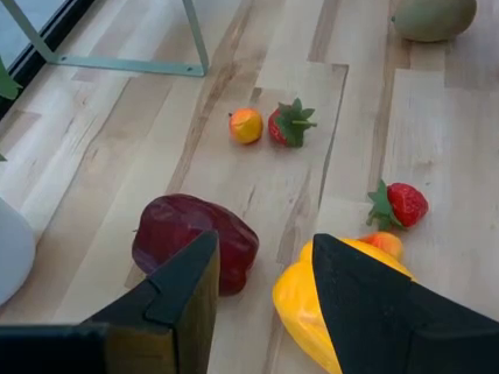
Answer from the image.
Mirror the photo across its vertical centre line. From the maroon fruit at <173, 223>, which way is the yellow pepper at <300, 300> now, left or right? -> left
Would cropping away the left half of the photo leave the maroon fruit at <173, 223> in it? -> no
